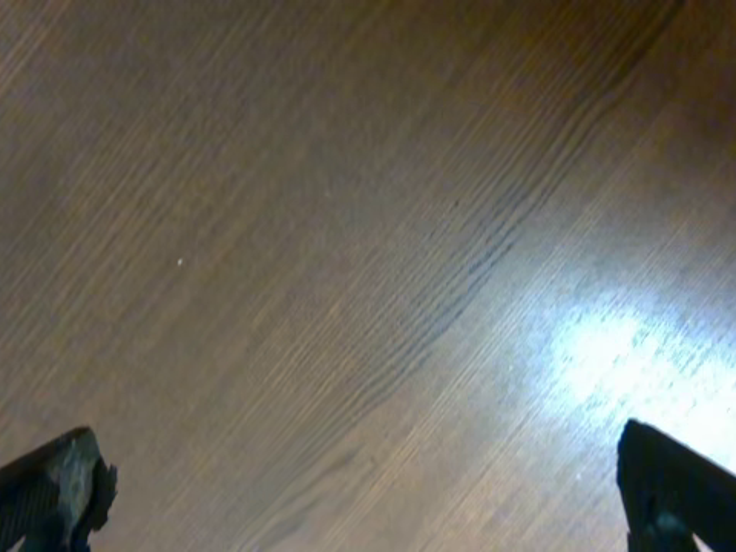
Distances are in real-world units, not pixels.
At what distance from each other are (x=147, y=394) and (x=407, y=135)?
0.209 metres

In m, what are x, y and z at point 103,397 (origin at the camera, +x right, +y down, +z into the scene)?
(-0.149, 0.069, 0.271)

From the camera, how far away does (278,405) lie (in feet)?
0.945

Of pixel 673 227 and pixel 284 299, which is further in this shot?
pixel 673 227

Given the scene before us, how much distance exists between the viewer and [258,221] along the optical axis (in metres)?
0.277

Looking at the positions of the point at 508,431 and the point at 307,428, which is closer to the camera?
the point at 307,428

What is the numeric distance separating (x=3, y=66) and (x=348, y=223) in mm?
200

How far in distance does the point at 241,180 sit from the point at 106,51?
0.320 feet

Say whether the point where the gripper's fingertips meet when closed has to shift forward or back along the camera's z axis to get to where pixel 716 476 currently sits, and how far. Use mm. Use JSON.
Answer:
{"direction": "back", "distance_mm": 20}

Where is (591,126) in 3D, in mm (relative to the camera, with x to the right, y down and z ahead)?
(134, -90, 305)

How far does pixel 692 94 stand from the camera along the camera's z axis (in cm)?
31.4

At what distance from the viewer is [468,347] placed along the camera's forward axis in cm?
30.4

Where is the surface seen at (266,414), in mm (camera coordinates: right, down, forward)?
(-60, 81, 287)

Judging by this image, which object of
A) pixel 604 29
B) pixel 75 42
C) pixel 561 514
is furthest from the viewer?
pixel 561 514

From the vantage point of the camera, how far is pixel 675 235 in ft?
1.051

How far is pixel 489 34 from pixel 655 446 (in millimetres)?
267

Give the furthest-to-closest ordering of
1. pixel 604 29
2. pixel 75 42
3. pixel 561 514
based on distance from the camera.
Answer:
pixel 561 514
pixel 604 29
pixel 75 42

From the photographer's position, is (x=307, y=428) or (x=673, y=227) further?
(x=673, y=227)

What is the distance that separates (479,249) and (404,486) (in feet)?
0.497

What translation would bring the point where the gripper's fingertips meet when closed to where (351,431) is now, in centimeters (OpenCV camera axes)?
(-0.4, 5.8, 20.2)

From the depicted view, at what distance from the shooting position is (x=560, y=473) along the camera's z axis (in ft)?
1.057

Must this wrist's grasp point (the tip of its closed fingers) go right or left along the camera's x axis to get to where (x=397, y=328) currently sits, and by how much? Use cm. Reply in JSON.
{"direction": "right", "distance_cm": 2.3}

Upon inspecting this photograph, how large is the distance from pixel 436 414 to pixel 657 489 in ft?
0.758

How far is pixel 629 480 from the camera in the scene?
0.087m

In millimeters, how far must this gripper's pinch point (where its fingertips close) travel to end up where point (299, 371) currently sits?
198

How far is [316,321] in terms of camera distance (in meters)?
0.287

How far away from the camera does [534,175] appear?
0.990ft
